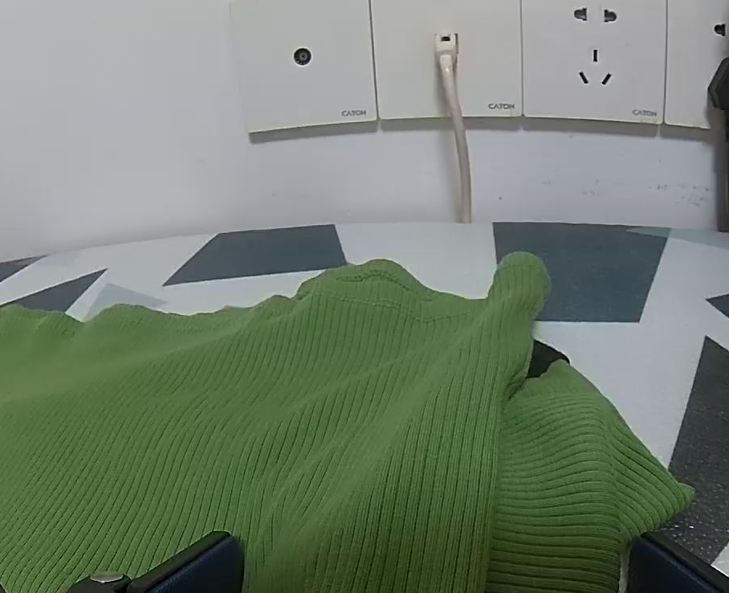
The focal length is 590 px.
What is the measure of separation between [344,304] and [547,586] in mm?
131

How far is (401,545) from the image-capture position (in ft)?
0.341

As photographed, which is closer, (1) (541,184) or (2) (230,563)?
(2) (230,563)

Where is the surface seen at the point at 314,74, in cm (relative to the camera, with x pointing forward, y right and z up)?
(34.8, -3.3, 13.7)

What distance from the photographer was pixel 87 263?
39.1cm

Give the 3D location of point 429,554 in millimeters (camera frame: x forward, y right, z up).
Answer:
(102, 11, -47)

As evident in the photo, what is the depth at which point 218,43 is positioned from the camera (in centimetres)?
35.1

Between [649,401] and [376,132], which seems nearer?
[649,401]

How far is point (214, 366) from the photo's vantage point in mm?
191

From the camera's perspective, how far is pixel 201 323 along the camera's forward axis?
238mm

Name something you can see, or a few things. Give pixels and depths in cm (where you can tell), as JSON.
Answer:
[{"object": "sweater", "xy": [225, 434], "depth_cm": 16.2}, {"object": "white cable", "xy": [461, 162]}]

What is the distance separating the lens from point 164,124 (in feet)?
1.253

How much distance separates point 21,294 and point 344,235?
22.8 centimetres

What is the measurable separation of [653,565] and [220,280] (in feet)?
0.890

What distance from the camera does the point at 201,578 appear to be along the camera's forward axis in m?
0.104

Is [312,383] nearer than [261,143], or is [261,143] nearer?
[312,383]

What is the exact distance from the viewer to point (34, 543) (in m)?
0.133

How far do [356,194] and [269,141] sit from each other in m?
0.067
